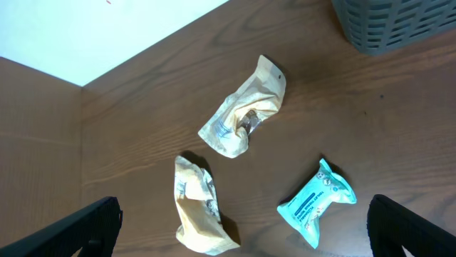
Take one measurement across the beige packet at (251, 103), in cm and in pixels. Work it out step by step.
Actual size ~ 20.5 cm
Endpoints: (215, 149), (279, 70)
Size in pixels = sqrt((279 - 215)**2 + (149 - 70)**2) = 102 px
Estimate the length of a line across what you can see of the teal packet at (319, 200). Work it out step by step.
Actual size ~ 11.2 cm
Endpoints: (295, 228), (341, 178)
Size in pixels = sqrt((341 - 295)**2 + (228 - 178)**2) = 68 px
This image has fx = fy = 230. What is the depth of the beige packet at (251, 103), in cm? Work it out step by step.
Distance from the camera = focal length * actual size / size in pixels = 230 * 20.5 / 102 = 46.2 cm
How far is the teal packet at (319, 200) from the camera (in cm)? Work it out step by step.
Distance from the camera = focal length * actual size / size in pixels = 230 * 11.2 / 68 = 37.9 cm
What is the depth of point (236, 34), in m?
0.558
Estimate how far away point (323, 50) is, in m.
0.456
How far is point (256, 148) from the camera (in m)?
0.475
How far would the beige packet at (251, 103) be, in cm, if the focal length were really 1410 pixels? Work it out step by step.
Distance from the camera = focal length * actual size / size in pixels = 1410 * 20.5 / 102 = 283.4 cm
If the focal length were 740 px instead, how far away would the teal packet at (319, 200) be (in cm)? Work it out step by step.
Distance from the camera = focal length * actual size / size in pixels = 740 * 11.2 / 68 = 121.9 cm
